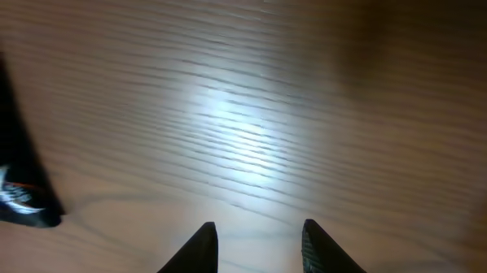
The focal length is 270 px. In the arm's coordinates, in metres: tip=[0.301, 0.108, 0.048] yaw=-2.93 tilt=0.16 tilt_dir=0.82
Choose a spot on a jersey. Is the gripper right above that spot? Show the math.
Jersey: pixel (19, 191)
Going straight down, the gripper lands at: (273, 153)
Gap right in the picture ≈ -0.176 m
Gap up in the picture ≈ -0.042 m
Picture right, in the arm's axes = (cos(yaw), sin(yaw)) = (cos(-2.93), sin(-2.93)) = (-0.978, -0.210)
Picture up, in the arm's axes = (-sin(yaw), cos(yaw)) = (0.210, -0.978)
Move = gap right · picture right + gap up · picture up = -0.176 · (-0.978, -0.210) + (-0.042) · (0.210, -0.978) = (0.163, 0.078) m
Target = tip + move = (0.301, 0.108) + (0.163, 0.078) = (0.464, 0.186) m
Distance to move = √(0.163² + 0.078²) = 0.181 m
Lined up (within 0.02 m)? 0.181 ≥ 0.02, so no
